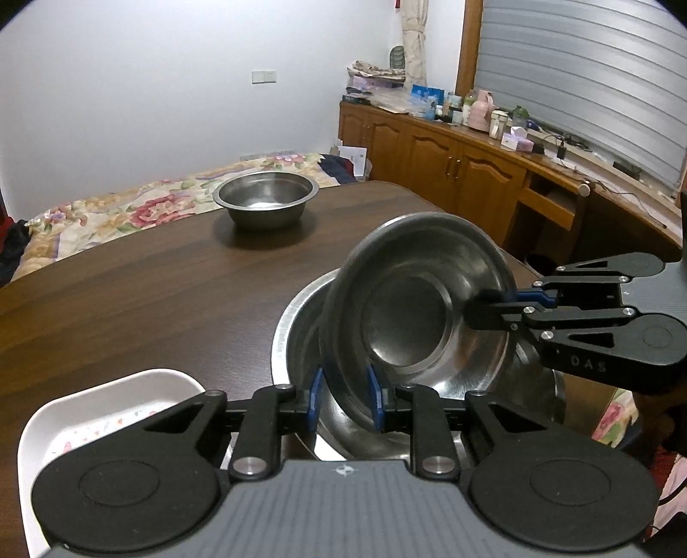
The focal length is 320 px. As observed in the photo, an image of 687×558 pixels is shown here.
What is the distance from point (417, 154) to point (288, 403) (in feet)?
5.46

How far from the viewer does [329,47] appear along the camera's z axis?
5.359 ft

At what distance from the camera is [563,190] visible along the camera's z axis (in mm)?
1071

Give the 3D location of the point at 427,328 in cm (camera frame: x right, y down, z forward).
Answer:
(4.9, 1.9, 19.4)

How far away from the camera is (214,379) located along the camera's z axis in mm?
197

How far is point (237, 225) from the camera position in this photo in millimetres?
360

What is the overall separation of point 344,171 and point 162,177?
1.20 m

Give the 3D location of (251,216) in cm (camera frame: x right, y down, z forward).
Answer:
(-10.3, -8.7, 32.3)

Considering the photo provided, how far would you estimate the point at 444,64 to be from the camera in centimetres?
151.7

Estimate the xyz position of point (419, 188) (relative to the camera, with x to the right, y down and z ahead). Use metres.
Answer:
(0.378, -0.578, 1.589)

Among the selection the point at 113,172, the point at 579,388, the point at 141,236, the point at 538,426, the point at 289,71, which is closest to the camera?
the point at 538,426

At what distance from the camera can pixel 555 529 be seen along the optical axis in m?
0.04

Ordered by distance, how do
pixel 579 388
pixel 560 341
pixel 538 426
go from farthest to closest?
1. pixel 579 388
2. pixel 560 341
3. pixel 538 426

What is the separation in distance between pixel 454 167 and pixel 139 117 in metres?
1.77

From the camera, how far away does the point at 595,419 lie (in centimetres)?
18.3

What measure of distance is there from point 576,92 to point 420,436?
5.757ft

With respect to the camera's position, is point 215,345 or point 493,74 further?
point 493,74

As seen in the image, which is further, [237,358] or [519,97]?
[519,97]

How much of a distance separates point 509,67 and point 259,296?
185.8 centimetres

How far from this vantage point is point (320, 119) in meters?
1.96

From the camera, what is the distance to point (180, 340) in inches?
8.66

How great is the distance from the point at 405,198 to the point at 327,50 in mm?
1918

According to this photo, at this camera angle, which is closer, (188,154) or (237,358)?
(237,358)
